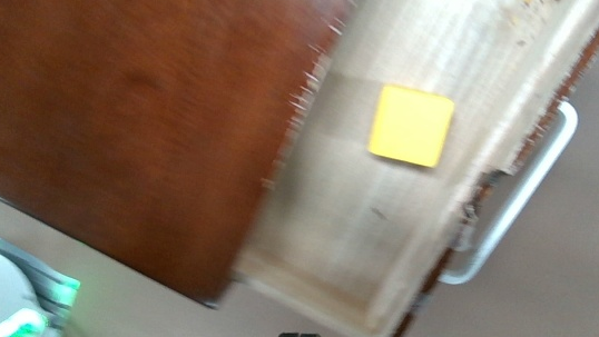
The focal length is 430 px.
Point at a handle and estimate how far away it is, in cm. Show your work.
Location: (559, 137)
Edges: (451, 284), (574, 110)
Size in the image = √((574 - 451)² + (284 - 110)²) = 213 px
Actual size ≈ 16.1 cm
Depth = focal length · actual size / size in the image = 430 · 16.1 / 213 = 32.5 cm
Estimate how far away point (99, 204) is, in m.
0.32
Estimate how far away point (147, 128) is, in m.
0.30
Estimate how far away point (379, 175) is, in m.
0.37
